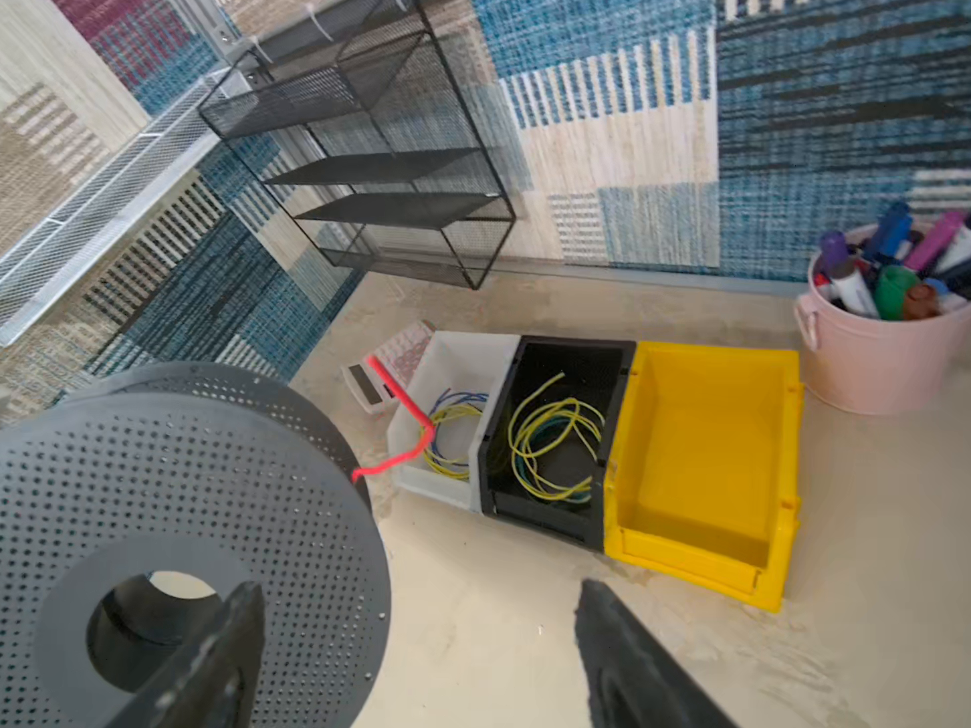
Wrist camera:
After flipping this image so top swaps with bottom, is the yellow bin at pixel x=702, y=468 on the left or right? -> right
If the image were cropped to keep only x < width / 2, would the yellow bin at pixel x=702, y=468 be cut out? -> yes
